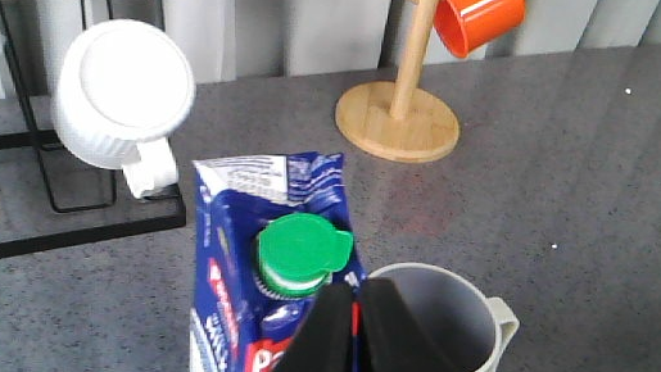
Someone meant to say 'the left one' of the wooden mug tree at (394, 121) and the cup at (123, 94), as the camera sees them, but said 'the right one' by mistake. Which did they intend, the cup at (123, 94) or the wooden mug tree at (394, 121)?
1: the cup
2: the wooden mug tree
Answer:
1
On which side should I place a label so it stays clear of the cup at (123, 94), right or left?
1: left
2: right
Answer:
2
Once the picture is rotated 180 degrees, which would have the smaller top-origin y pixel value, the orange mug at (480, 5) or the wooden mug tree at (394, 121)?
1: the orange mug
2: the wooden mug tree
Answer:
2
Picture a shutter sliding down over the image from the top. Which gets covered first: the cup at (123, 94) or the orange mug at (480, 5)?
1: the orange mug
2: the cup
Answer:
1
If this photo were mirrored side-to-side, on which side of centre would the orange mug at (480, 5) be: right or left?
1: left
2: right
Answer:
1
